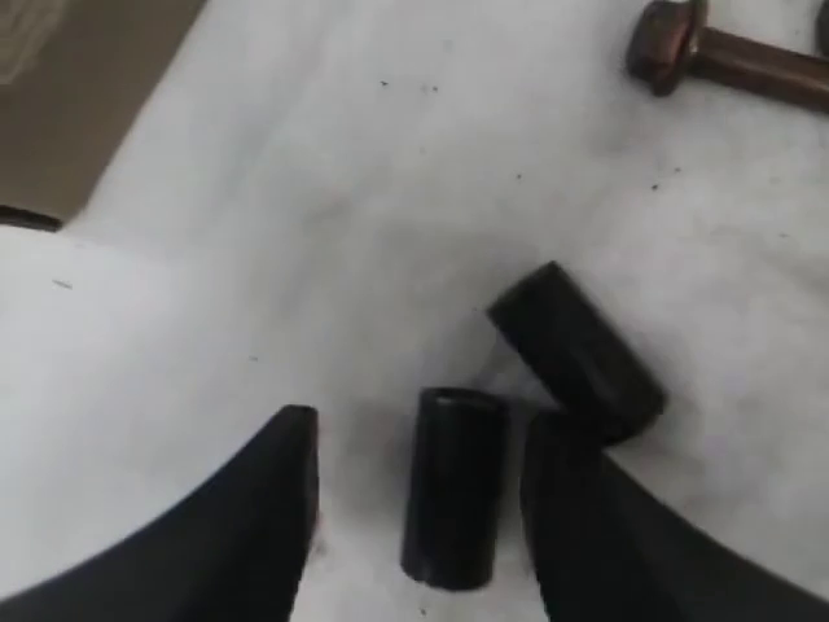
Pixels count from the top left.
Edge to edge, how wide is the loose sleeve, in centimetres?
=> In reality, the loose sleeve is 1.7 centimetres wide.
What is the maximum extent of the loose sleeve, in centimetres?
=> In real life, the loose sleeve is about 3.5 centimetres long.
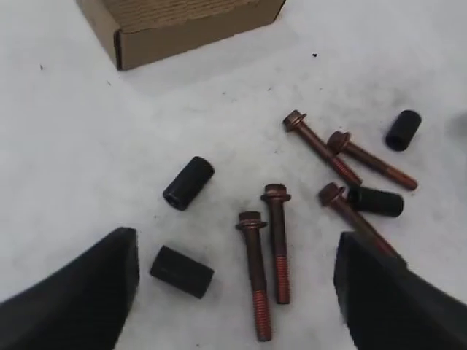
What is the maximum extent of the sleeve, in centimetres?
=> In real life, the sleeve is about 3.4 centimetres long.
